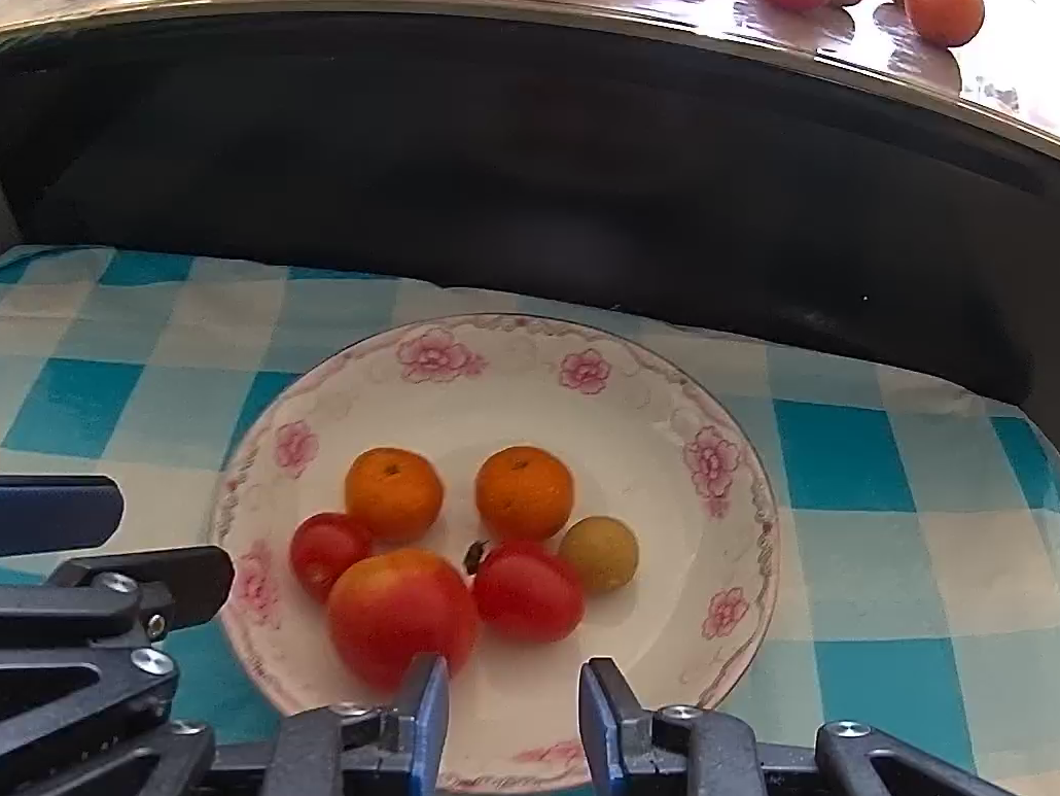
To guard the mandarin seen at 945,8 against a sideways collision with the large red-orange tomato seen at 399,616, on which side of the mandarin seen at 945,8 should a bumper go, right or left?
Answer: left
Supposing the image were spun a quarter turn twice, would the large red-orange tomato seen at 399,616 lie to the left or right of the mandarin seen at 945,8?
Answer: right
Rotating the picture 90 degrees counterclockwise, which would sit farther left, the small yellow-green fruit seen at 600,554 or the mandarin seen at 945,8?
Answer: the mandarin
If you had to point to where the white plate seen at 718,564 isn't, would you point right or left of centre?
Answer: left
